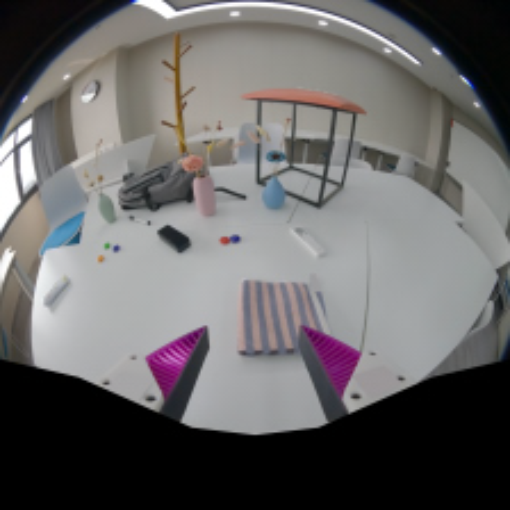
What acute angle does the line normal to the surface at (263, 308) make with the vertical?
3 degrees

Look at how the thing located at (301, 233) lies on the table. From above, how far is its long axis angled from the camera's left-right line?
62 degrees

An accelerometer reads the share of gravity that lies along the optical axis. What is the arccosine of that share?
46 degrees

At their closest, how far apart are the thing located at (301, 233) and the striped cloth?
12 cm

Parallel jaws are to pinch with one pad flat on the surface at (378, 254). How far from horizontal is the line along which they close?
90 degrees

